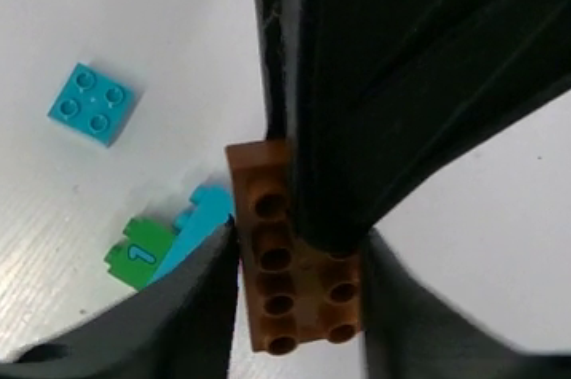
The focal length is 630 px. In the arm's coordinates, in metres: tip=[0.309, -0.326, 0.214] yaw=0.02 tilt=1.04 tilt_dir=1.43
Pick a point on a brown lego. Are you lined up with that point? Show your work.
Brown lego: at (294, 287)
Spot straight below the gripper: (298, 237)
Gap right in the image: about 0.000 m
Gap up in the image: about -0.012 m
Image right, in the arm's axes = (cos(yaw), sin(yaw)) = (cos(0.02), sin(0.02)) = (1.000, 0.020)
Image up, in the arm's axes = (-sin(yaw), cos(yaw)) = (-0.020, 1.000)
Move = gap right * image right + gap up * image up = 0.000 * (1.000, 0.020) + (-0.012) * (-0.020, 1.000) = (0.000, -0.012) m
New position = tip + move = (0.309, -0.326) + (0.000, -0.012) = (0.309, -0.338) m
Length of the move = sqrt(0.000^2 + (-0.012)^2) = 0.012 m
Lined up (within 0.02 m)? 0.012 < 0.02, so yes
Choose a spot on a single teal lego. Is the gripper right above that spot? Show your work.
Single teal lego: at (90, 104)
Spot straight below the gripper: (298, 237)
Gap right in the image: about -0.068 m
Gap up in the image: about 0.068 m
Image right, in the arm's axes = (cos(yaw), sin(yaw)) = (cos(0.02), sin(0.02)) = (1.000, 0.020)
Image up, in the arm's axes = (-sin(yaw), cos(yaw)) = (-0.020, 1.000)
Move = gap right * image right + gap up * image up = -0.068 * (1.000, 0.020) + 0.068 * (-0.020, 1.000) = (-0.069, 0.067) m
New position = tip + move = (0.309, -0.326) + (-0.069, 0.067) = (0.240, -0.259) m
Length of the move = sqrt((-0.069)^2 + 0.067^2) = 0.096 m
Lined up (within 0.02 m)? 0.096 >= 0.02, so no
